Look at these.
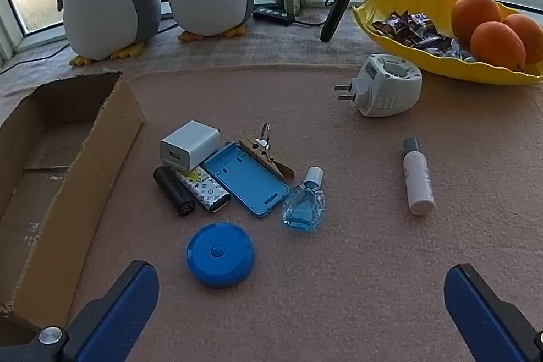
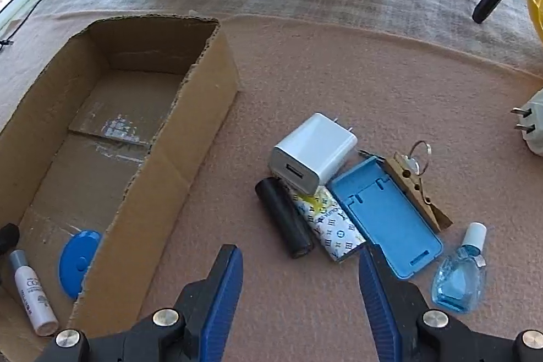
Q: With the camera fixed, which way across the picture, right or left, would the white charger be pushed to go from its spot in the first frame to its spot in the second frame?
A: right
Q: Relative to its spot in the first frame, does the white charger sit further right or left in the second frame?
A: right
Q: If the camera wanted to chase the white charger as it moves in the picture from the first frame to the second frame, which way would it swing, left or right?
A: right
